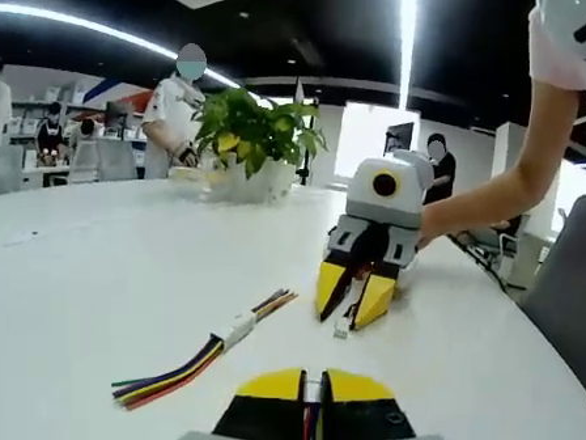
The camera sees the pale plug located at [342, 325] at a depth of 173 millimetres.
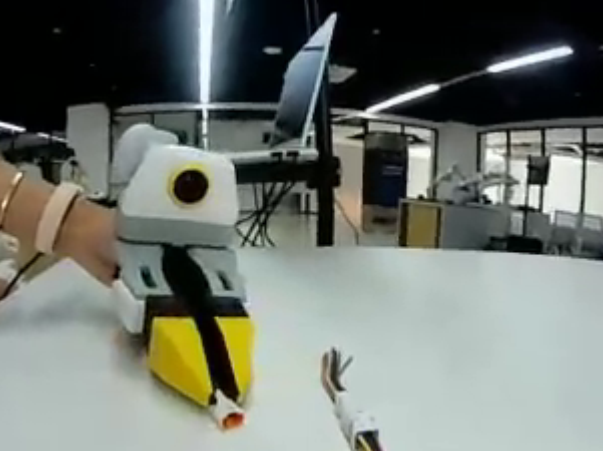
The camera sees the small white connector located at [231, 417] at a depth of 168 millimetres.
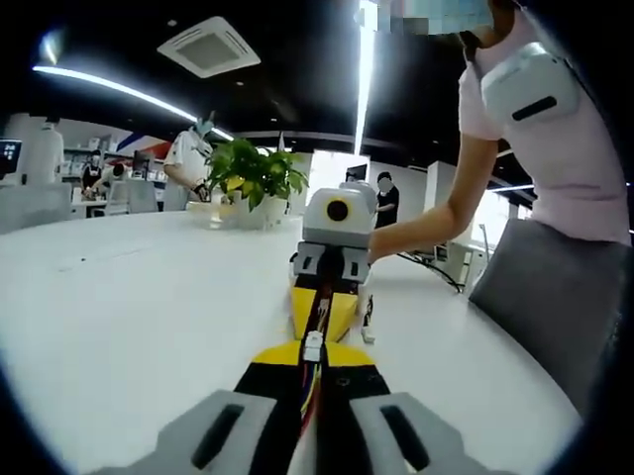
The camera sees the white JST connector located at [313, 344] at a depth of 121 millimetres.
